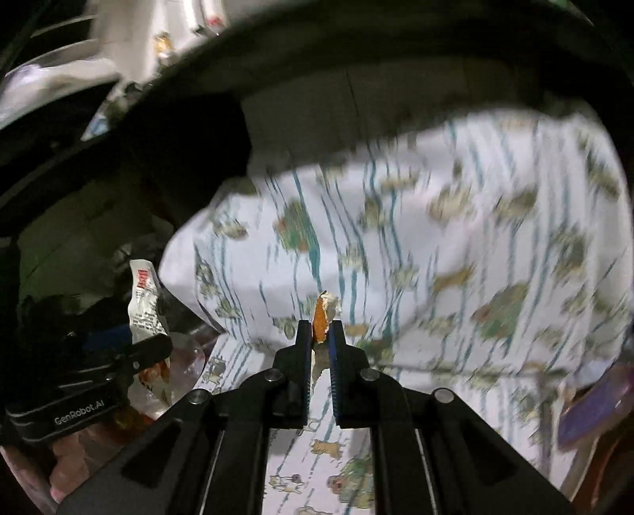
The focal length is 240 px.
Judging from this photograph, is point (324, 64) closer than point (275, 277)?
No

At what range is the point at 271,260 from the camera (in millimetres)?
328

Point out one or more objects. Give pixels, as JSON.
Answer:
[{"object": "orange scrap", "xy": [320, 317]}]

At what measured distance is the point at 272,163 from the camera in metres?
0.51

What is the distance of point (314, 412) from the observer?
302mm

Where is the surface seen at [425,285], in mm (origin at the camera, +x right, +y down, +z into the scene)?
(94, 18, 194)

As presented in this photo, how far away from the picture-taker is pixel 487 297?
0.19m

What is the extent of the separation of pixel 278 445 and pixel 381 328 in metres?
0.22

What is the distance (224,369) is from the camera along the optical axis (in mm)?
388

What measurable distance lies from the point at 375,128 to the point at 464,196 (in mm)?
300

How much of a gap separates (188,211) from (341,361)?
45.0 centimetres

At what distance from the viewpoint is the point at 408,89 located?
370 mm

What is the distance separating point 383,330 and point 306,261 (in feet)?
0.44

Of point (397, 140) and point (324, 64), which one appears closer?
point (397, 140)

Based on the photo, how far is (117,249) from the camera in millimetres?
587

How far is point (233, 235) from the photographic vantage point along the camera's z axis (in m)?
0.34

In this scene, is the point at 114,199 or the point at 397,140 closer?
the point at 397,140

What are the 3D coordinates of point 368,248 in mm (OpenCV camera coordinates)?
(61, -18, 278)
